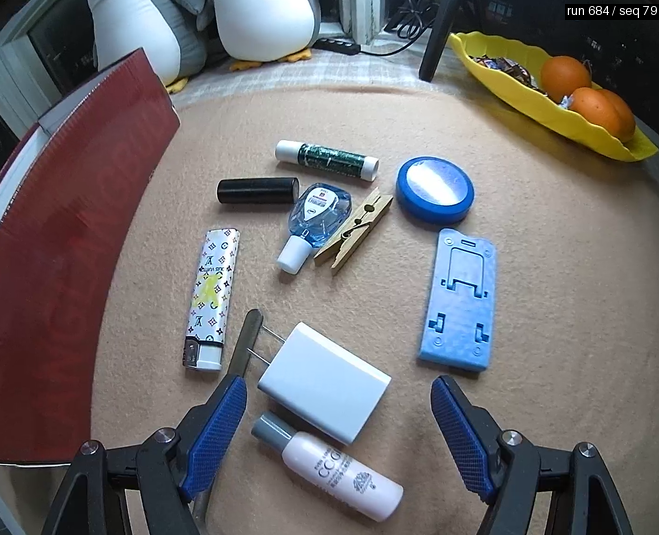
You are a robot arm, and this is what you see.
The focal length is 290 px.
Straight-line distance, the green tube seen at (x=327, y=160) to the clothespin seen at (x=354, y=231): 6 cm.
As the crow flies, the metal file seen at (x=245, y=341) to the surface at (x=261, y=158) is 14 cm.
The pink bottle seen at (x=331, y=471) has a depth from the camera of 10 cm.
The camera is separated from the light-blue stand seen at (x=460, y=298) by 14 cm.
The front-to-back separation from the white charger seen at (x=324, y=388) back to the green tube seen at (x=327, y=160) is 7 cm.
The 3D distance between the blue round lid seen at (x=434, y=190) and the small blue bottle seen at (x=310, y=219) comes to 8 cm.
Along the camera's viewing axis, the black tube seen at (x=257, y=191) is 17 cm out.
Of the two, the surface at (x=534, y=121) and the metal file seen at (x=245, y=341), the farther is the surface at (x=534, y=121).
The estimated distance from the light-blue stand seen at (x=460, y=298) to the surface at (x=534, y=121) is 25 cm.
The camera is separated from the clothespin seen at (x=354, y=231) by 15 cm.
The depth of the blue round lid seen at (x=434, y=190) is 16 cm.
